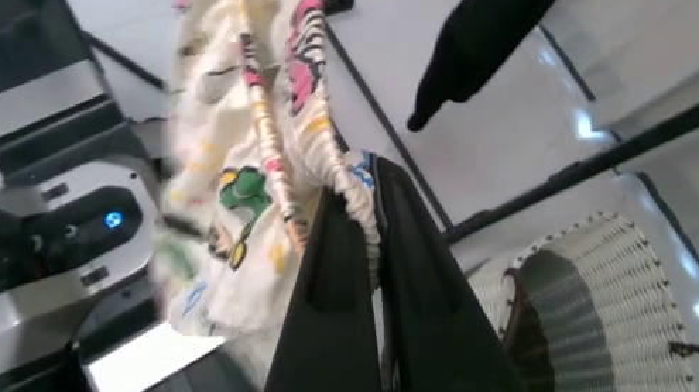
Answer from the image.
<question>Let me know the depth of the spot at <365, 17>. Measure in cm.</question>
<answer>Its depth is about 132.9 cm.</answer>
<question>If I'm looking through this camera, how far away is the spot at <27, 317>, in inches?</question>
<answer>Around 16.0 in.</answer>
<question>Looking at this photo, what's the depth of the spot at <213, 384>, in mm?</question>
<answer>Estimated at 462 mm.</answer>
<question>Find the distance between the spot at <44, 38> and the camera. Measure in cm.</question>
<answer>It's roughly 50.3 cm from the lens.</answer>
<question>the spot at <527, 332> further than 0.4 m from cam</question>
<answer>Yes.</answer>
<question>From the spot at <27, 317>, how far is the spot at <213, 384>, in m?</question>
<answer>About 0.186 m apart.</answer>
